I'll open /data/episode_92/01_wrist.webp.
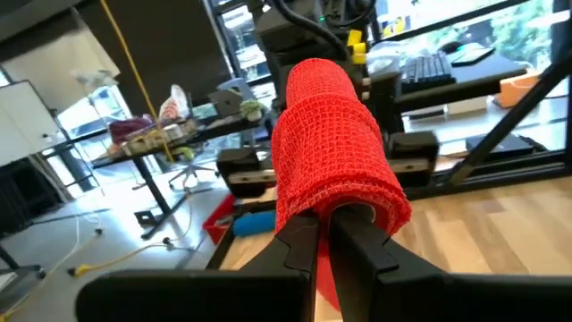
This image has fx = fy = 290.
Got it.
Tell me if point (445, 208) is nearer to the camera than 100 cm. Yes
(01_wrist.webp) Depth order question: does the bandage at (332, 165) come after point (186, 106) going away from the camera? No
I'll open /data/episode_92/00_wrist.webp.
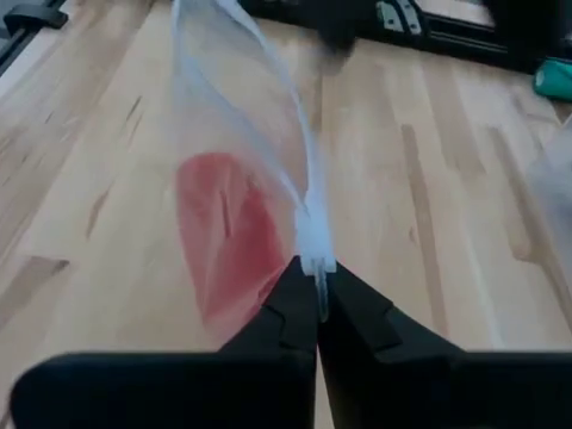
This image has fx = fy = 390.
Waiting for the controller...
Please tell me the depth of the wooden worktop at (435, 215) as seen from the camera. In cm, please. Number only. 35.5
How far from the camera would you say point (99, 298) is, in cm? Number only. 25.8
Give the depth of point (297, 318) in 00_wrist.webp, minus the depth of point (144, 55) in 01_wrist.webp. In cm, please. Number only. -313.4
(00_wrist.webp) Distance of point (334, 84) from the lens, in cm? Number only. 44.9
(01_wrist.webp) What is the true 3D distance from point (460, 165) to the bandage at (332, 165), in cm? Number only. 60.1
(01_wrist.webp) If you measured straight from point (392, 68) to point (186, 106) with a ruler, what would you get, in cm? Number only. 273.6
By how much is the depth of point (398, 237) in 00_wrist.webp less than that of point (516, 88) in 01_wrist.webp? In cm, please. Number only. 201.7
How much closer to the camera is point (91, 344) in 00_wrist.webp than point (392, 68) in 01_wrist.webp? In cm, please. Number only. 72.8
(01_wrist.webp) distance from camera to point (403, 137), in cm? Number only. 23.3
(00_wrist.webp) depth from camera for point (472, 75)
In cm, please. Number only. 51.0
